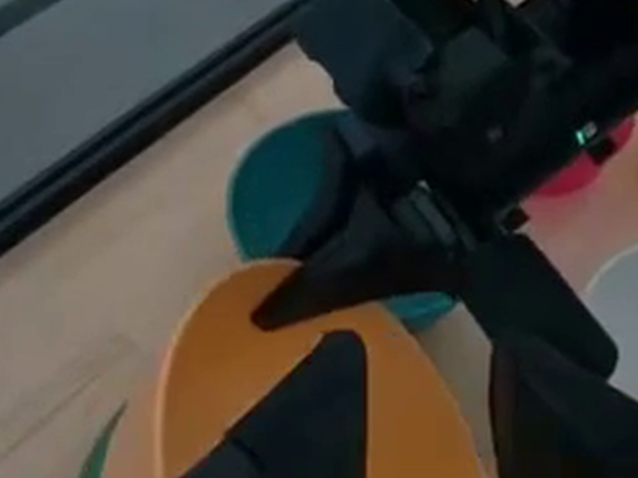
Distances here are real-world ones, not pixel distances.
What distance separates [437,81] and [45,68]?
155.3 cm

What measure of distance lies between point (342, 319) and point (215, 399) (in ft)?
0.190

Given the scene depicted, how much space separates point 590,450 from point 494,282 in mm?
185

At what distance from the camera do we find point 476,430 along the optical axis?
462 millimetres

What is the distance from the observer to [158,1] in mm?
1804

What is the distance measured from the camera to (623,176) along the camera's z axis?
1.912 feet

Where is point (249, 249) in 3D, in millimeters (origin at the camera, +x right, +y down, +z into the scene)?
(-37, 5, 457)

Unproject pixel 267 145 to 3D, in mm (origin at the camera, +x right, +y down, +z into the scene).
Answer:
(-29, -54, 487)

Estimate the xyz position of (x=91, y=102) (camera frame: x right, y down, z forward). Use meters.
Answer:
(-0.431, -0.261, 1.611)

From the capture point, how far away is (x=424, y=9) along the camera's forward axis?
0.824 feet

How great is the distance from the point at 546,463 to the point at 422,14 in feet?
0.621

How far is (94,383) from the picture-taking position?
0.468m

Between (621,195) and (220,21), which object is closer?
(621,195)

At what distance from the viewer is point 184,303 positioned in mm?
502

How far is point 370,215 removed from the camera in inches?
11.77

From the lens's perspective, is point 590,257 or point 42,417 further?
point 590,257

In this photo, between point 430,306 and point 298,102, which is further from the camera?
point 298,102

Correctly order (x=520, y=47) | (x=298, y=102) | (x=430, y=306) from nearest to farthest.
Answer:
1. (x=520, y=47)
2. (x=430, y=306)
3. (x=298, y=102)

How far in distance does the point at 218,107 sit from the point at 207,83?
0.058 ft

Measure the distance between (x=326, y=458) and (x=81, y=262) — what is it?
0.468 m

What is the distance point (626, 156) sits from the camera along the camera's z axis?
1.953ft

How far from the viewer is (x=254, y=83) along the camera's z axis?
61.8cm

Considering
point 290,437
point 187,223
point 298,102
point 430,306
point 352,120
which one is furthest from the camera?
point 298,102
